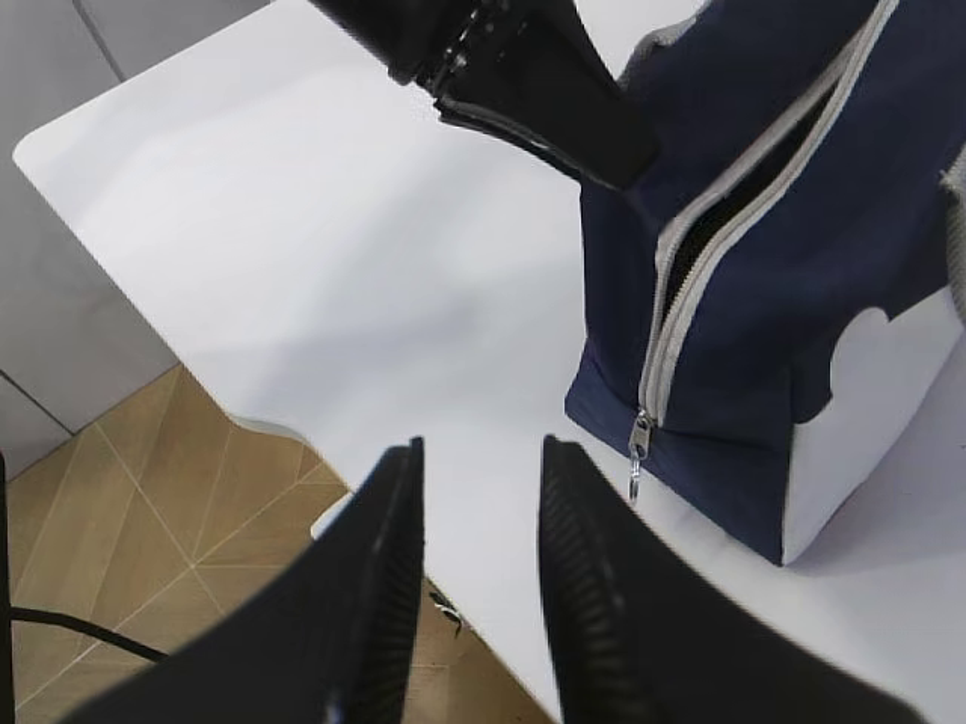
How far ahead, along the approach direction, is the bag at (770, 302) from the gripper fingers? 122 mm
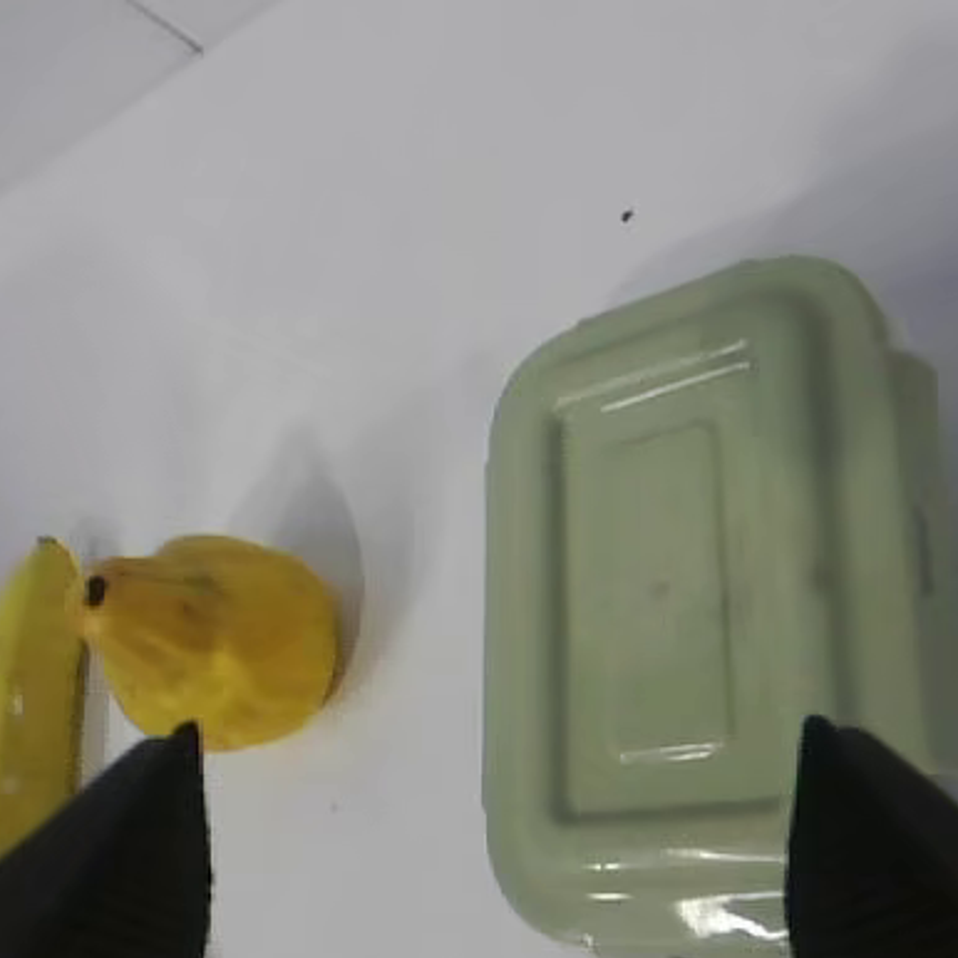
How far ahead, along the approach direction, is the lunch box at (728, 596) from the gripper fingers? 123 mm
